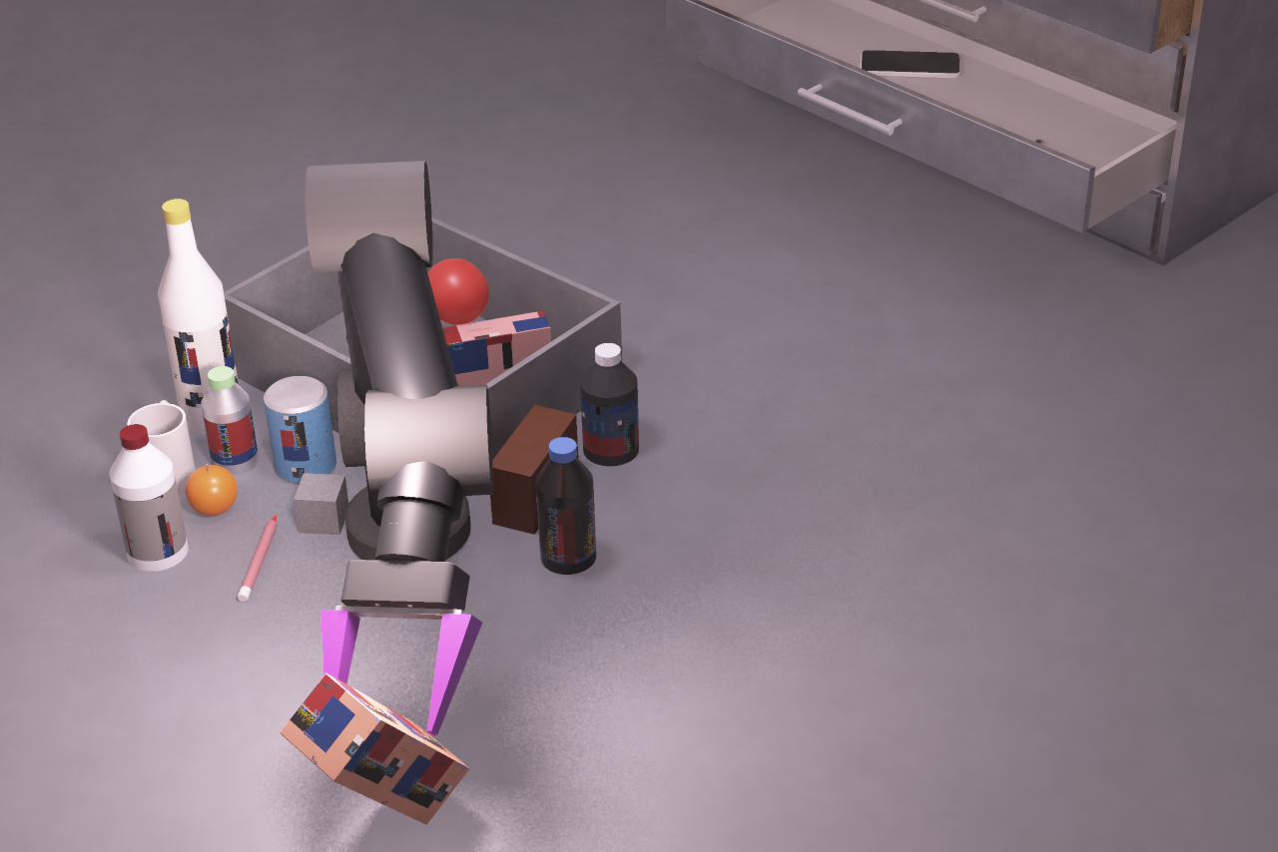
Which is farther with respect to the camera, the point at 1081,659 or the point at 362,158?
the point at 362,158

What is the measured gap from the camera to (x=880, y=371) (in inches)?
103.99

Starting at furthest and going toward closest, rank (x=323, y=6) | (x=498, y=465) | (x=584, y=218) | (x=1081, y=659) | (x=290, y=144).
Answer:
(x=323, y=6)
(x=290, y=144)
(x=584, y=218)
(x=498, y=465)
(x=1081, y=659)

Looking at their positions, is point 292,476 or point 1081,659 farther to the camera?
point 292,476

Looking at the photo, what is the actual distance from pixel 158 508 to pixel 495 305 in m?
0.59

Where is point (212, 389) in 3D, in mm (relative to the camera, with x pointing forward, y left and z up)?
(2443, 499, 43)

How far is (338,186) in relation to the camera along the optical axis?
2057mm

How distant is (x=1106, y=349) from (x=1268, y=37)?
0.48 meters

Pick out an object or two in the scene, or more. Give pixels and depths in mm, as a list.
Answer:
- box [373, 750]: 1860 mm
- bottle [229, 423]: 2450 mm

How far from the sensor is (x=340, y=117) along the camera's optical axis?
3.22 meters

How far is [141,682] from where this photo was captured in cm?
220.9

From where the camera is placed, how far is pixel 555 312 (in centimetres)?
264.4

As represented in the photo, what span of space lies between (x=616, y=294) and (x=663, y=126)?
47.4cm

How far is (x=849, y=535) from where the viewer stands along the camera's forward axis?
2.38 m

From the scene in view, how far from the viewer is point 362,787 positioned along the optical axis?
1879 mm

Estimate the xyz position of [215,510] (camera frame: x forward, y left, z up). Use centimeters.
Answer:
(240.9, 48.8, -9.7)

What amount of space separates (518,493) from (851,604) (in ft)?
1.29

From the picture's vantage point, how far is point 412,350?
2.03 meters
